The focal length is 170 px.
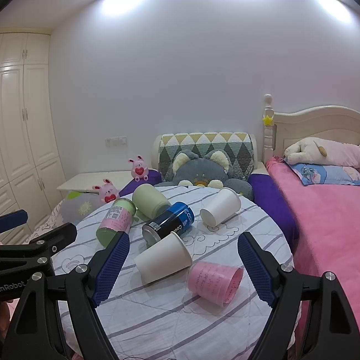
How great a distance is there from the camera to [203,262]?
9.10 inches

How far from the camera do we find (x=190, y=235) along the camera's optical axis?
0.362 m

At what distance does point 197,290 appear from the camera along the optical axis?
205 millimetres

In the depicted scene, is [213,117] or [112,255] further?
[213,117]

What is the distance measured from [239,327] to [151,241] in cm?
22.9

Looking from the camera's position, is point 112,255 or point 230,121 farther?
point 230,121

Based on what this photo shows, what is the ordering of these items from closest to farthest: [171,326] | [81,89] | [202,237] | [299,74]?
[171,326] < [202,237] < [299,74] < [81,89]

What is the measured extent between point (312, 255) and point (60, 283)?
2.080ft

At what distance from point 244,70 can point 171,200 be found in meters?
1.060

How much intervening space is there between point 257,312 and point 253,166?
98.1 centimetres

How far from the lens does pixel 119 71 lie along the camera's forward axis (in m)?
1.154

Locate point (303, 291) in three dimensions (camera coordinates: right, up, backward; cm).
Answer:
(6.1, -5.4, -5.4)

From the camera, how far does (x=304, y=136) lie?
100.7cm

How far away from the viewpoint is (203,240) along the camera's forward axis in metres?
0.340

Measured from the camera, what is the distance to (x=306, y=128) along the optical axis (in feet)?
3.205

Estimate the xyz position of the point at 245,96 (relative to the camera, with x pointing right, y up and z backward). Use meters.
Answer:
(0.454, 0.596, -1.043)

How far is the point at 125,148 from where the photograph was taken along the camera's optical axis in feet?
4.721
